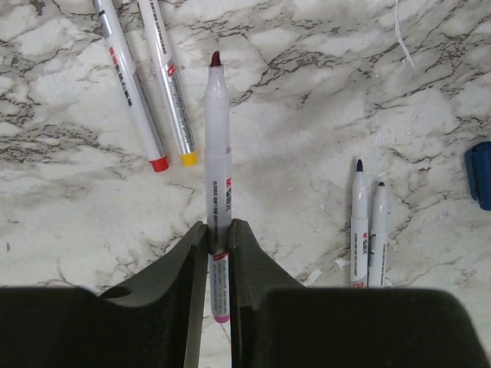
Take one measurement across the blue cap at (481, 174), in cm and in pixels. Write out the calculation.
True span ~ 4.1 cm
Opposite edges: (479, 142), (485, 210)
Span in pixels = sqrt((485 - 479)**2 + (210 - 142)**2) = 68 px
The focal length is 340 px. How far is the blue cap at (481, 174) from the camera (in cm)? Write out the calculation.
Distance from the camera = focal length * true span / span in pixels = 340 * 4.1 / 68 = 20.5 cm
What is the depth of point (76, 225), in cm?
21.1
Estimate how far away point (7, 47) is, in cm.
17.5
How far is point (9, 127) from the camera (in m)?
0.190
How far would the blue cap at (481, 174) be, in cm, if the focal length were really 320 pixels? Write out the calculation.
Distance from the camera = focal length * true span / span in pixels = 320 * 4.1 / 68 = 19.3 cm
